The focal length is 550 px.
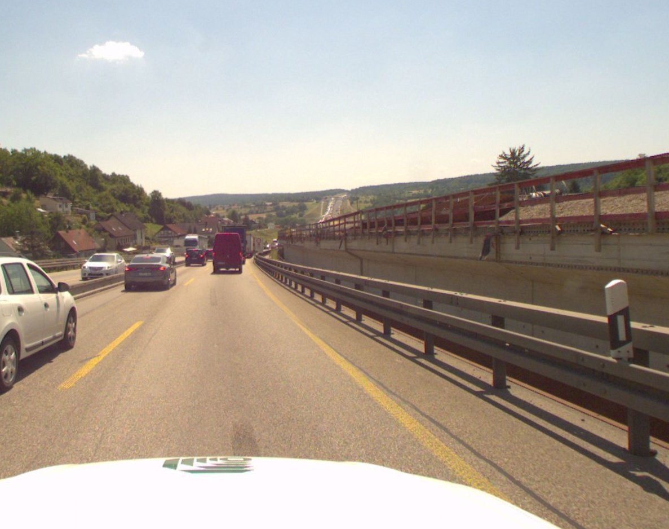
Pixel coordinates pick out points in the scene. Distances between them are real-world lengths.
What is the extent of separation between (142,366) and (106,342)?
2.18m

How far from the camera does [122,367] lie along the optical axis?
6731 millimetres

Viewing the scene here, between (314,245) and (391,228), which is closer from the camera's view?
(391,228)

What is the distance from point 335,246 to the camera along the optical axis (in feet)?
139

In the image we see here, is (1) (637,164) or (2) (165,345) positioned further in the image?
(1) (637,164)

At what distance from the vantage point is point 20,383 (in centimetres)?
569

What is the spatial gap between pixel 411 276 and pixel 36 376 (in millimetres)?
24848

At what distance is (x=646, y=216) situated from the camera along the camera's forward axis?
13.2 m

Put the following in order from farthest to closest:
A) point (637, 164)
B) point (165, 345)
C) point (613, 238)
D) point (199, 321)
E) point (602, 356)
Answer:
point (613, 238) > point (637, 164) > point (199, 321) > point (165, 345) > point (602, 356)

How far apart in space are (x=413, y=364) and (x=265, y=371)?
2053mm

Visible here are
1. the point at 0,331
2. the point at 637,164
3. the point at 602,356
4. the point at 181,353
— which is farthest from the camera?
the point at 637,164

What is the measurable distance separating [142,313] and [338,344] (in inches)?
231

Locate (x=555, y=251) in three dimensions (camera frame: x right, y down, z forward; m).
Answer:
(5.52, -0.36, 16.37)

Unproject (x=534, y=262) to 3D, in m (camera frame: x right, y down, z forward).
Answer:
(5.31, -0.08, 17.35)

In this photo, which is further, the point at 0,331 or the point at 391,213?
the point at 391,213

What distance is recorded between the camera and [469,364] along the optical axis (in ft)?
28.6

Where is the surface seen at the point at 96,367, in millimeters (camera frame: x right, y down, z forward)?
(-3127, 1351, 6685)

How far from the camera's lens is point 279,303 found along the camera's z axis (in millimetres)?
15864

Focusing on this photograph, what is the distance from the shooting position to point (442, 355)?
9396mm

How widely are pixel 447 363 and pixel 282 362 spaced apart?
2.22 m

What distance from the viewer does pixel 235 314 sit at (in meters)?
12.9

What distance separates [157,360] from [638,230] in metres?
11.0

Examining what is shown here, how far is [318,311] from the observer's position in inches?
561
